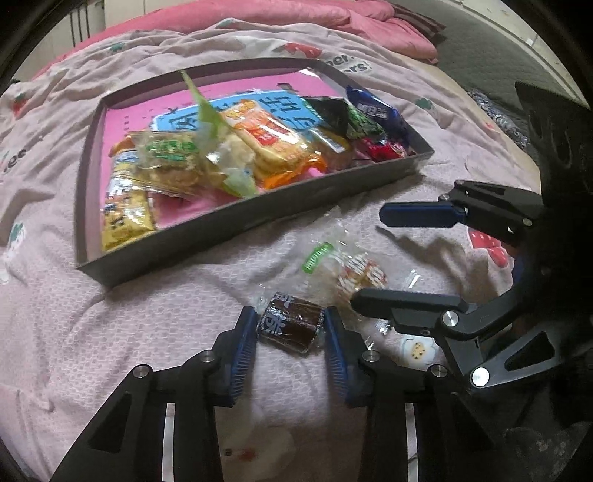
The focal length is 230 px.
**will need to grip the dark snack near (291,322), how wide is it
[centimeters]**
3 cm

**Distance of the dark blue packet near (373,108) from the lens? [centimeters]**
17 cm

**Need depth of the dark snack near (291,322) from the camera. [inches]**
4 in

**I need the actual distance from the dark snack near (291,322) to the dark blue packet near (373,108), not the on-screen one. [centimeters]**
20 cm

